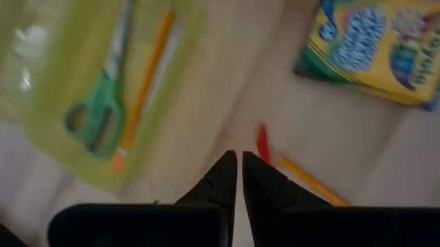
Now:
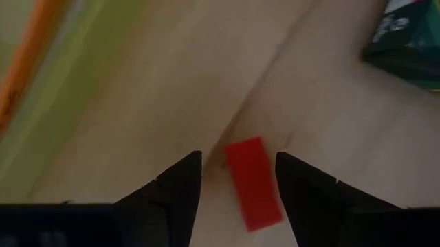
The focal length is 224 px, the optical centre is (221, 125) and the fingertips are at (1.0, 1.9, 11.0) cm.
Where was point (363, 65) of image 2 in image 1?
[297, 76]
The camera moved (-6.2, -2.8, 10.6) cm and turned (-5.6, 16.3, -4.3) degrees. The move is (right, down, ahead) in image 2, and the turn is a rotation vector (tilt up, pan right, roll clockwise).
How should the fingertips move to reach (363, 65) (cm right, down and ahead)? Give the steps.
In image 1: (297, 76)
Lens distortion: small
Corrected for the turn = (297, 76) rotated by (5.6, -16.3, 4.3) degrees = (236, 59)
Disparity in x = 236 − 363 = -127 px
Pixels from centre = 236 − 221 = 15 px
Depth = (focal length × move right − pixels from centre × move ahead) / disparity = (224 × (-6.2) − 15 × 10.6) / (-127) = (-1388.8 − 159) / (-127) = -1547.8 / (-127) = 12.2 cm
Right of the camera = (x − centre x) × depth / focal length = (363 − 221) × 12.2 / 224 = 7.7 cm
Down from the camera = (y − centre y) × depth / focal length = (65 − 125) × 12.2 / 224 = -3.3 cm
From the fingertips = (right, down, depth) − fingertips = (7.7, -3.3, 12.2) − (1.0, 1.9, 11.0) = (6.7, -5.2, 1.2) cm
Would closing now pinch that exact spot? no
